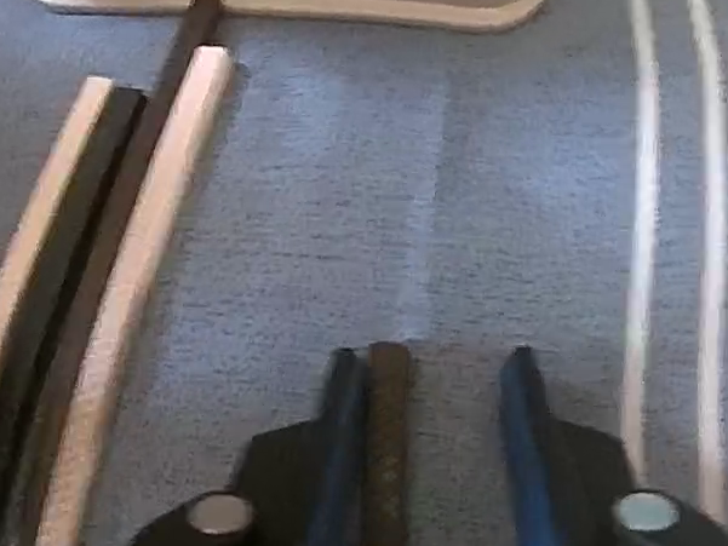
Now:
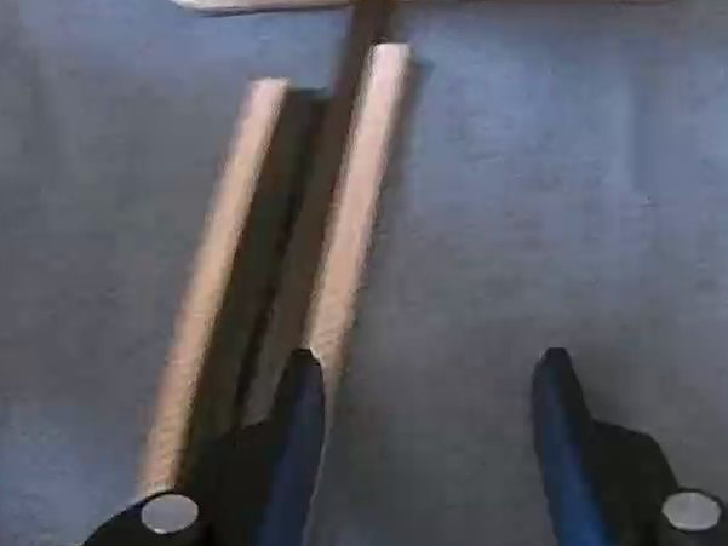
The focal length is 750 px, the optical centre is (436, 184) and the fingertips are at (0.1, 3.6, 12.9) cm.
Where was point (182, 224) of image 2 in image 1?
[3, 217]
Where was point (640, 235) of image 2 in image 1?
[432, 260]
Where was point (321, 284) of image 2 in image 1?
[116, 280]
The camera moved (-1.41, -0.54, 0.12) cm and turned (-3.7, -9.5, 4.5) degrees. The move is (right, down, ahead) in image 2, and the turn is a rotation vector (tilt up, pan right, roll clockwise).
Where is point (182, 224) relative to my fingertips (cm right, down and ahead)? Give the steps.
Same point in image 1: (3, 217)
Lens distortion: too large to triangulate
Depth ≈ 14.7 cm
Right of the camera ≈ -5.2 cm
Down from the camera ≈ 0.8 cm
Offset = (right, down, depth) - fingertips = (-5.2, 0.8, 14.7) - (0.1, 3.6, 12.9) = (-5.3, -2.8, 1.8) cm
Would the fingertips close on that exact spot? no
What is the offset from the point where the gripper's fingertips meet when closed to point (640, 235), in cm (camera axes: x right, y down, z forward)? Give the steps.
Same point in image 1: (432, 260)
Lens distortion: small
With the camera's turn undone = (432, 260) rotated by (3.7, 9.5, -4.5) degrees = (561, 207)
Shift in x = 561 - 640 = -79 px
Pixels from centre = 561 - 436 = 125 px
Depth = (focal length · move right - pixels from centre · move ahead) / shift = (750 · (-1.41) - 125 · 0.12) / (-79) = (-1057.5 - 15) / (-79) = -1072.5 / (-79) = 13.6 cm
Right of the camera = (x - centre x) · depth / focal length = (640 - 436) · 13.6 / 750 = 3.7 cm
Down from the camera = (y - centre y) · depth / focal length = (235 - 184) · 13.6 / 750 = 0.9 cm
Offset = (right, down, depth) - fingertips = (3.7, 0.9, 13.6) - (0.1, 3.6, 12.9) = (3.6, -2.7, 0.7) cm
Would the fingertips close on that exact spot? no
